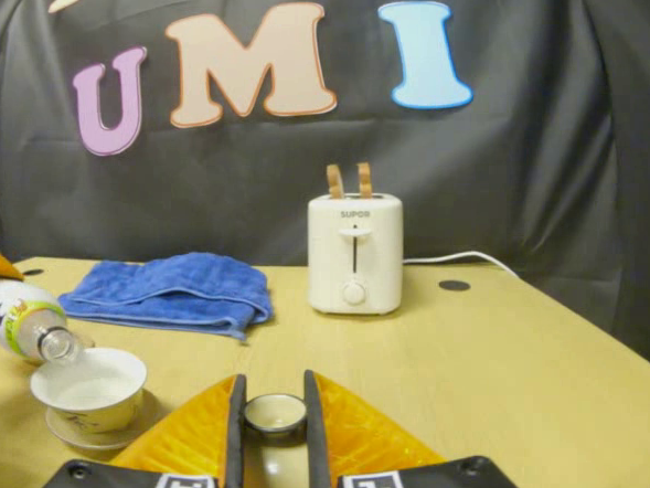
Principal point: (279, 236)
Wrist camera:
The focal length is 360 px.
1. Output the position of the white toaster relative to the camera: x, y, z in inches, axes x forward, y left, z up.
(17.7, -3.7, 0.7)
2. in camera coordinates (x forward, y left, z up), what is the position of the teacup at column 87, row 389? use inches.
(7.8, 5.2, -4.7)
